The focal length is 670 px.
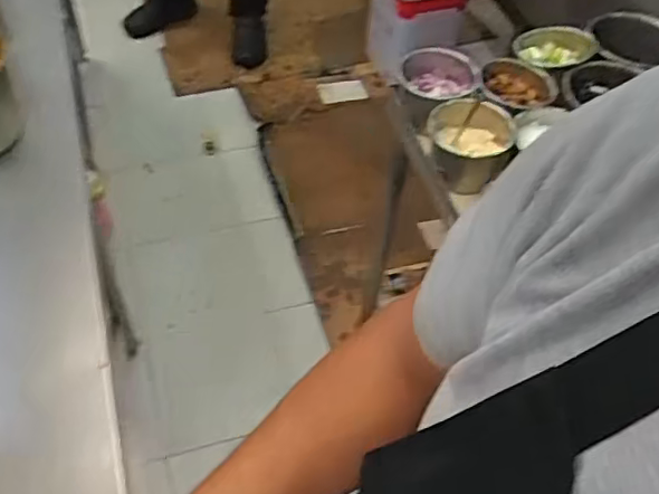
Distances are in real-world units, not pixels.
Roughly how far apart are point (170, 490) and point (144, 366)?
303 millimetres

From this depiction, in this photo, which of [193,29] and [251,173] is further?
[193,29]

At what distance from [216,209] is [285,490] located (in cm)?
151.1

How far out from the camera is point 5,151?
2.796 ft

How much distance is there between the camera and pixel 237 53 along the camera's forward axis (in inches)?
90.32

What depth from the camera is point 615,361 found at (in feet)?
0.836

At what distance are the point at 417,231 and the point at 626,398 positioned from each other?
1665mm

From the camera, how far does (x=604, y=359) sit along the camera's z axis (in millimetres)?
256

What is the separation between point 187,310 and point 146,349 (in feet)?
0.442

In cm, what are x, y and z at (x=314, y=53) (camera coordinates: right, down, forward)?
(-5.4, -69.0, 237.7)

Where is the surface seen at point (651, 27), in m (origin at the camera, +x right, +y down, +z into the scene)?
(0.537, -0.366, 1.112)

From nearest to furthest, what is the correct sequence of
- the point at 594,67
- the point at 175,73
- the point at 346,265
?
1. the point at 594,67
2. the point at 346,265
3. the point at 175,73

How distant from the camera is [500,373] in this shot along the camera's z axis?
0.295 metres

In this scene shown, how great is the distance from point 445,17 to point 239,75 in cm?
71.3

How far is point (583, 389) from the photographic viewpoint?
261 millimetres

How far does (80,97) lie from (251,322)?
868mm

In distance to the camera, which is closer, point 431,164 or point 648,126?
point 648,126

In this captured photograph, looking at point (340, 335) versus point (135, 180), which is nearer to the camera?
point (340, 335)

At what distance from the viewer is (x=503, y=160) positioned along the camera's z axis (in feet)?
3.169

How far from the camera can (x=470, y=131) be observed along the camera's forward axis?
3.323 feet

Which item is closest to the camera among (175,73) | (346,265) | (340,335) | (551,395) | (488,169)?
(551,395)

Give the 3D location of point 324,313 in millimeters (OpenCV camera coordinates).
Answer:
(-13, 171, 1720)

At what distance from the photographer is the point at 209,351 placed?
5.533 ft
